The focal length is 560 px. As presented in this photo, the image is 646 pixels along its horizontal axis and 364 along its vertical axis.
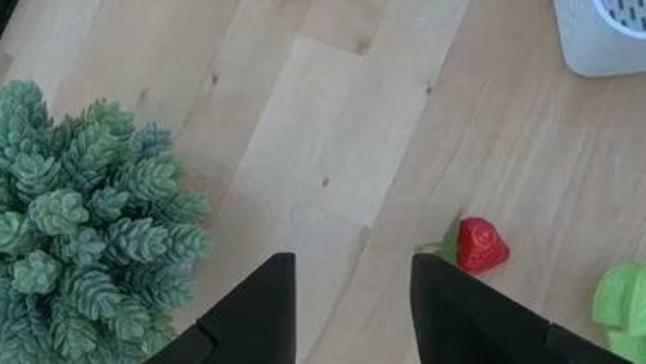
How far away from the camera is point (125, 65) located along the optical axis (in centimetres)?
37.2

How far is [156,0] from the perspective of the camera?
0.376 meters

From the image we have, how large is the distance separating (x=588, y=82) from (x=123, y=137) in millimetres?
262

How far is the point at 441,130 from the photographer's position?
336mm

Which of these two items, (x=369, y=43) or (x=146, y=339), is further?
(x=369, y=43)

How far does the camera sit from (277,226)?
342mm

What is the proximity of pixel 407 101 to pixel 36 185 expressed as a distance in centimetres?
21.2

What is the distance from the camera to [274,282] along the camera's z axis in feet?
0.295

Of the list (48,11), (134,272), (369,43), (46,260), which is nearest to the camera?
(46,260)

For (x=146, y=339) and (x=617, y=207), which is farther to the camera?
(x=617, y=207)

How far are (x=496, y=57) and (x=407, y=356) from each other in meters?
0.186

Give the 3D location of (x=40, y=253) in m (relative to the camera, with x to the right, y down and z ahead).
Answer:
(-0.117, 0.030, 0.223)

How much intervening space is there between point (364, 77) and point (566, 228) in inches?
5.83

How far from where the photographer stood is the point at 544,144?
32.7cm

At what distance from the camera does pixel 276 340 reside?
7.8 centimetres

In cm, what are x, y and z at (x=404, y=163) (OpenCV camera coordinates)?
(4.9, -1.1, 33.7)

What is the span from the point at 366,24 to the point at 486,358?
306 mm

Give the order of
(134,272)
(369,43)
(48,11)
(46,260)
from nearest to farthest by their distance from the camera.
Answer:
(46,260)
(134,272)
(369,43)
(48,11)

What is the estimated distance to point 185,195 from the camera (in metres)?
0.266

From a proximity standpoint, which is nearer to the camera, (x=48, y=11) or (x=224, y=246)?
(x=224, y=246)

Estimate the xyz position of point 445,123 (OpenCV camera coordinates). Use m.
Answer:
(0.073, -0.035, 0.336)

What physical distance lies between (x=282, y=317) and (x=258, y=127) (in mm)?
279

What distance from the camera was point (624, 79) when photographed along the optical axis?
0.325 metres
